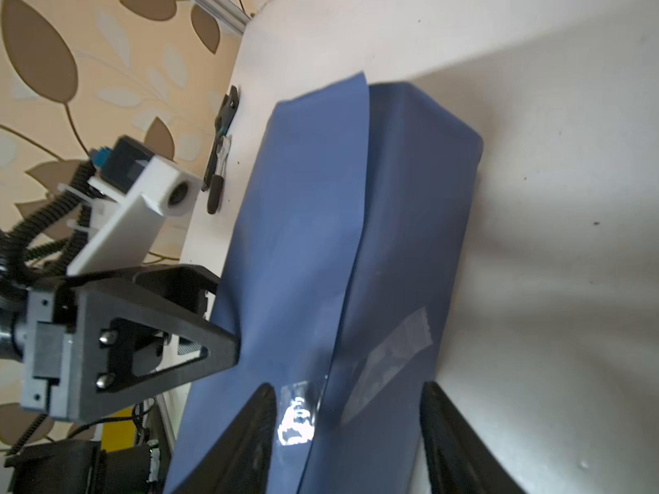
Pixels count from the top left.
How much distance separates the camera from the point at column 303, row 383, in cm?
11.1 centimeters from the camera.
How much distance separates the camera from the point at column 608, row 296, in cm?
9.8 centimeters from the camera.
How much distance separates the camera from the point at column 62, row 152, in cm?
54.5 centimeters from the camera.
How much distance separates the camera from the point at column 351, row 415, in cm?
10.8 centimeters from the camera.
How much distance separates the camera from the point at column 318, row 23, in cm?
34.4 centimeters from the camera.
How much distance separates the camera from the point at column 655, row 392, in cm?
8.6 centimeters from the camera.
